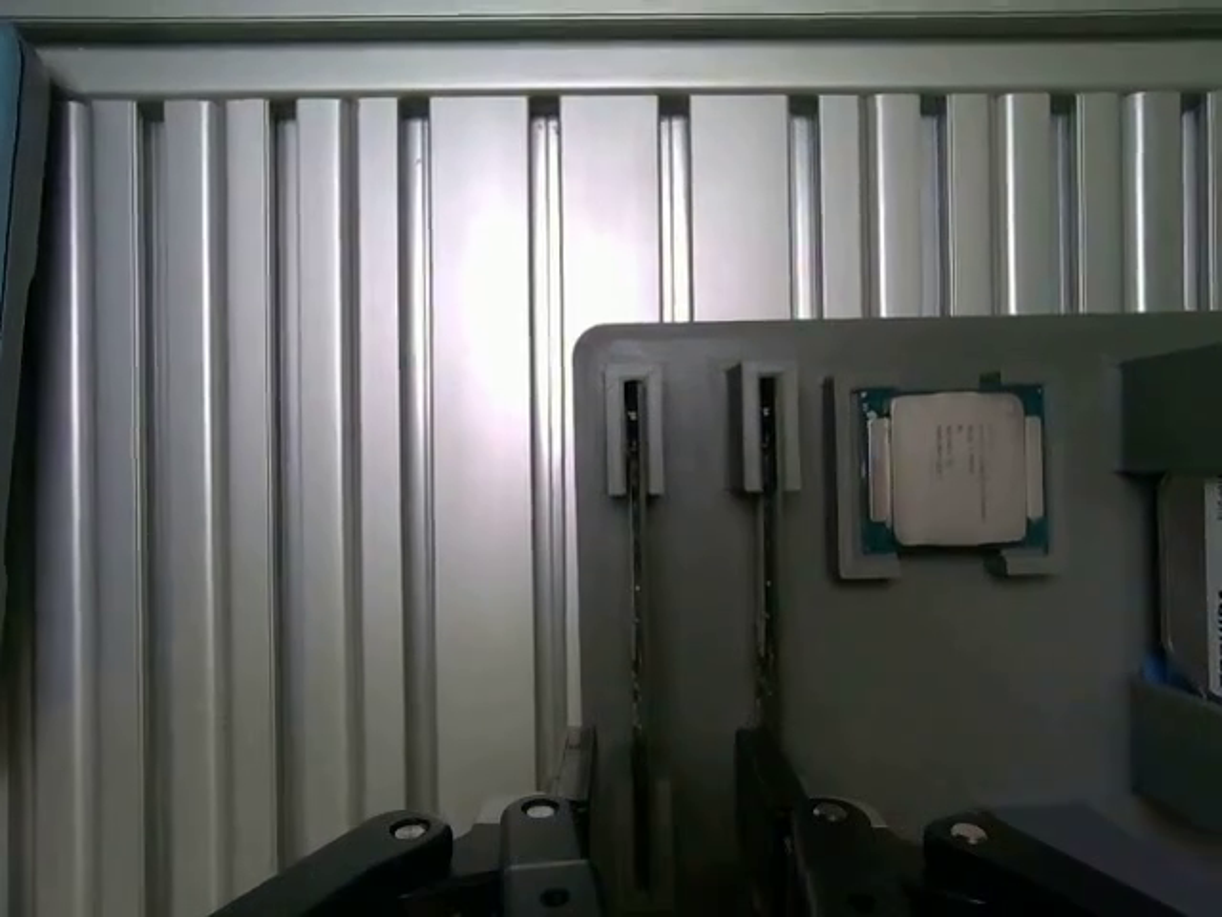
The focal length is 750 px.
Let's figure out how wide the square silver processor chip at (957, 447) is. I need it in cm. 3.9 cm
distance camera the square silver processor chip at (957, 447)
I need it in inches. 8.2 in
